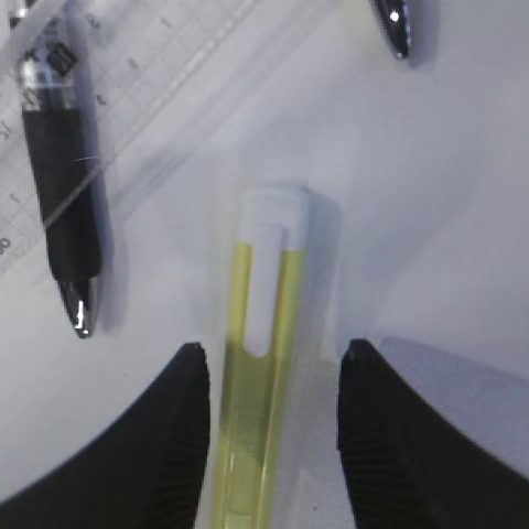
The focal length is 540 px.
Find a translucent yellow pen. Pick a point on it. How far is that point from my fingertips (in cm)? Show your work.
Where the fingertips would meet: at (269, 356), depth ≈ 12.1 cm
Translucent yellow pen: at (256, 386), depth ≈ 12.4 cm
Ahead = object depth − fingertip depth = 12.4 − 12.1 = 0.3 cm
Right of the fingertips ≈ -0.3 cm
Down from the fingertips ≈ 0.7 cm
Total distance = √(ahead² + right² + down²) = √(0.3² + (-0.3)² + 0.7²) = 0.8 cm
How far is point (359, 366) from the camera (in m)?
0.102
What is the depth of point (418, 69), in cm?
11.0
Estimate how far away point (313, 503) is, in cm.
14.3
